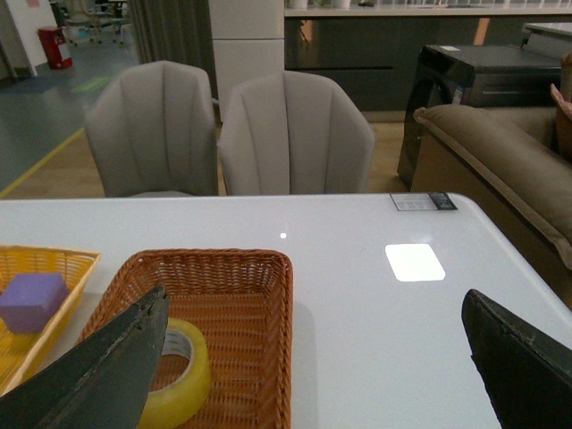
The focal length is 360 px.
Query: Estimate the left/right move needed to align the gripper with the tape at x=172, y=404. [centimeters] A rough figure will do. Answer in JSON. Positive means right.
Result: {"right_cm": -12}
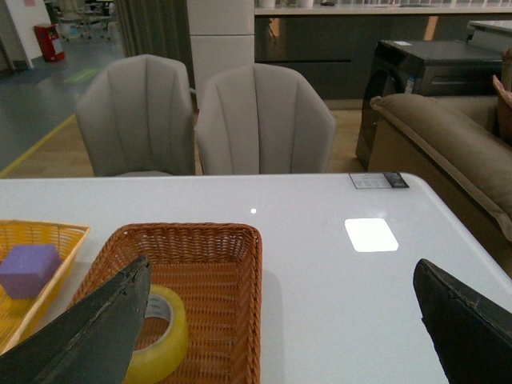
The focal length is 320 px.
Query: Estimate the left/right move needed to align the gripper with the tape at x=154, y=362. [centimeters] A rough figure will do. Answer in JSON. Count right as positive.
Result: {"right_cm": -12}
